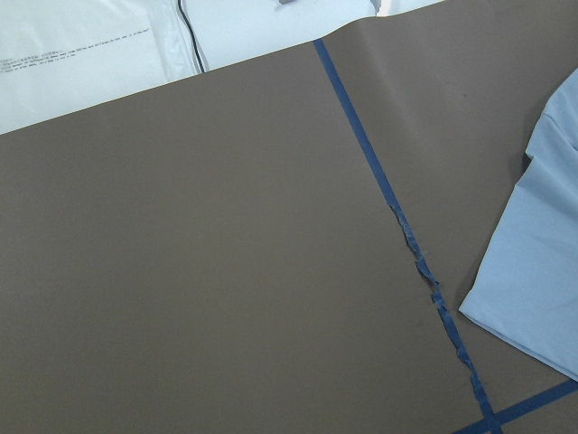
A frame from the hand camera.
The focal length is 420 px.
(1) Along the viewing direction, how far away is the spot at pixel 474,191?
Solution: 407mm
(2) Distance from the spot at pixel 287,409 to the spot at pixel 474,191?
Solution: 265mm
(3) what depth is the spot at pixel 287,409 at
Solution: 348mm
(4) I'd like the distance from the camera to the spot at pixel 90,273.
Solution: 375mm
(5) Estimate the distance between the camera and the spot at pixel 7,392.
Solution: 346mm
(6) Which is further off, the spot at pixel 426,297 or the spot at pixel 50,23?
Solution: the spot at pixel 50,23
